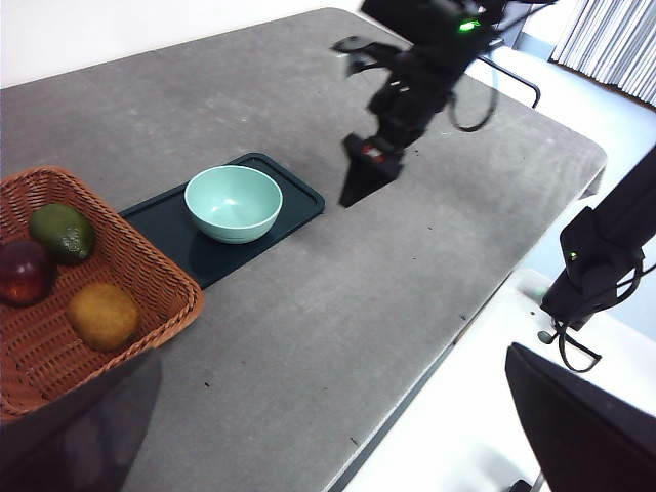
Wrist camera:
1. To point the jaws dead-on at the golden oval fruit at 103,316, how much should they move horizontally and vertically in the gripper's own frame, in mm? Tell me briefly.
You'd move 225mm left and 149mm down.
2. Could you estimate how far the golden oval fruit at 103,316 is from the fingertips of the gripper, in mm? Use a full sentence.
From the fingertips, the distance to the golden oval fruit at 103,316 comes to 398mm.
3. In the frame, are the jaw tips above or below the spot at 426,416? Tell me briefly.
The jaw tips appear above the spot at 426,416 in the frame.
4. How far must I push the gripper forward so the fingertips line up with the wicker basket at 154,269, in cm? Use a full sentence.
Along the gripper's pointing direction, the wicker basket at 154,269 lies ahead of the fingertips by 35.2cm.
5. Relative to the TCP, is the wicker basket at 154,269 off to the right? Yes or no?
No
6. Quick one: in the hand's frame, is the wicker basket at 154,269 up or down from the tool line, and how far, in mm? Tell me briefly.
The gripper should go 125mm down.
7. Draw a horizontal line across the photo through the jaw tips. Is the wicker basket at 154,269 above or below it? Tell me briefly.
In the photo, the wicker basket at 154,269 is above the jaw tips.
